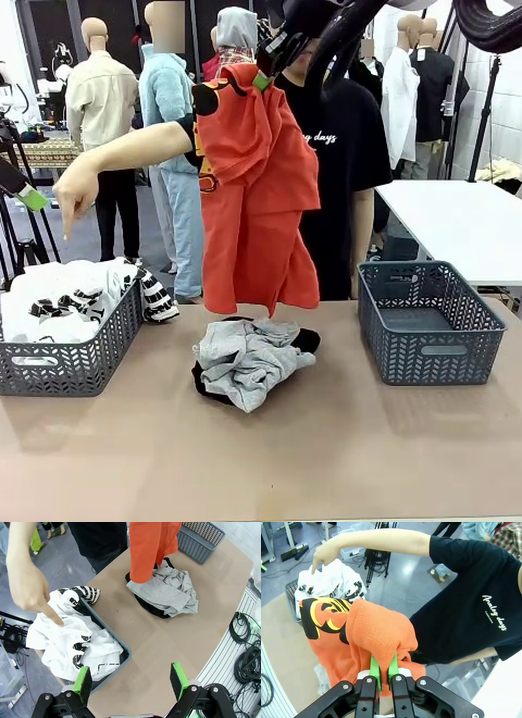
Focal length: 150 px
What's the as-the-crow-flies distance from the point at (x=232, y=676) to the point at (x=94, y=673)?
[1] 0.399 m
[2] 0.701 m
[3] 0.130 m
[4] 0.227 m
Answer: 2
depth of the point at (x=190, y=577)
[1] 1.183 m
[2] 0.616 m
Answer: 2
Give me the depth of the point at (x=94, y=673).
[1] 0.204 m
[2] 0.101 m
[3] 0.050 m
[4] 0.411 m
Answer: 4
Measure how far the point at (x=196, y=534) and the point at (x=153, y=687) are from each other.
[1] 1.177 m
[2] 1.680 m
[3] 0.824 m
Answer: 3
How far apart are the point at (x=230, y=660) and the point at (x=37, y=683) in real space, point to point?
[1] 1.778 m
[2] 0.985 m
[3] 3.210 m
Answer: 1
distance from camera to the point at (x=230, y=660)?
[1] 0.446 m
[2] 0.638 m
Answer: 2
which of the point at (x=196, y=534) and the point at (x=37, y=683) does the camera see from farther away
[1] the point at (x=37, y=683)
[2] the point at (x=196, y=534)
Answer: 1
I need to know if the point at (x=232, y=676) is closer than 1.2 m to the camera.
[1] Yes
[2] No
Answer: 1
